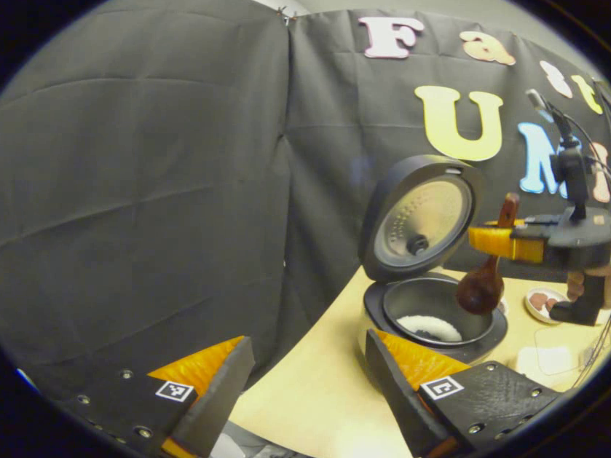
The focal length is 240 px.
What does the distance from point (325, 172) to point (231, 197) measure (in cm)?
40.7

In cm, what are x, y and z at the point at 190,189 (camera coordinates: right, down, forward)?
(-34.7, -13.4, 63.2)

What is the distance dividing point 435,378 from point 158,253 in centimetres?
69.3

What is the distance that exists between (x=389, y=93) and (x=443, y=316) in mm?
899

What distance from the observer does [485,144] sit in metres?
0.637

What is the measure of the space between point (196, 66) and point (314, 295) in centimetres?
125.0

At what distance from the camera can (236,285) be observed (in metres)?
0.812

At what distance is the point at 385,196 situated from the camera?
328 millimetres

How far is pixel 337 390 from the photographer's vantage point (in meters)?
0.344

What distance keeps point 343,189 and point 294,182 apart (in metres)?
0.217

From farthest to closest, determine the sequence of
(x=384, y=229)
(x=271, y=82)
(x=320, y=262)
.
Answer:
(x=320, y=262), (x=271, y=82), (x=384, y=229)

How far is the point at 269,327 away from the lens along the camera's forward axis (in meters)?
0.972

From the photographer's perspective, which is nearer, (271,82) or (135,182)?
(135,182)

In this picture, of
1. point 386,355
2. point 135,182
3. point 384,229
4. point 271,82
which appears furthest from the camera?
point 271,82

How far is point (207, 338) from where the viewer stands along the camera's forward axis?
71.5 cm

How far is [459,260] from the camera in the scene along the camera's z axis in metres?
0.799

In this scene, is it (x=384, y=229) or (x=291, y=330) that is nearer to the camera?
(x=384, y=229)

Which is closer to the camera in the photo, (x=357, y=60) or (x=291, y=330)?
(x=357, y=60)

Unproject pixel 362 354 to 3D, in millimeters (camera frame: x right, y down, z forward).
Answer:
(126, 321, 440)

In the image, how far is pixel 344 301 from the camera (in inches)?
25.87

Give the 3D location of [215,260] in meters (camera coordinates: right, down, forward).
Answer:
(-0.301, 0.120, 0.736)

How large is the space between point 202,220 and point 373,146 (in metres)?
0.701

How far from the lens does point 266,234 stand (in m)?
0.903
